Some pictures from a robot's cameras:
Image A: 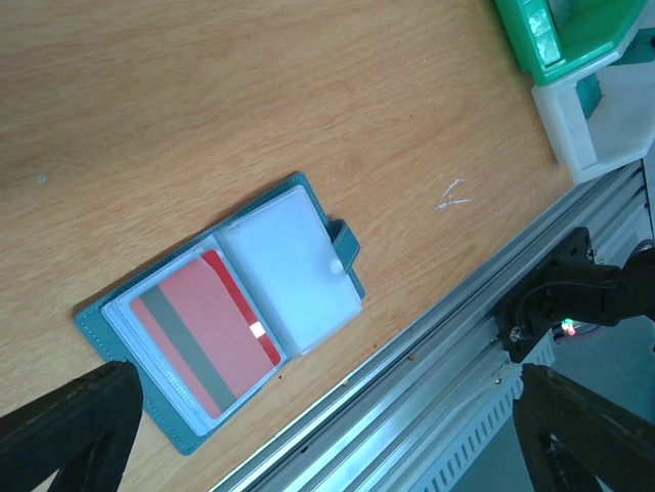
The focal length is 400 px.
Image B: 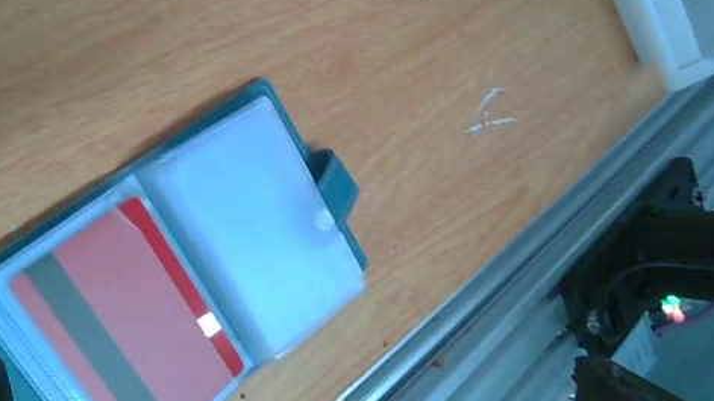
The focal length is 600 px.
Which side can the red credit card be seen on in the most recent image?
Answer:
Left
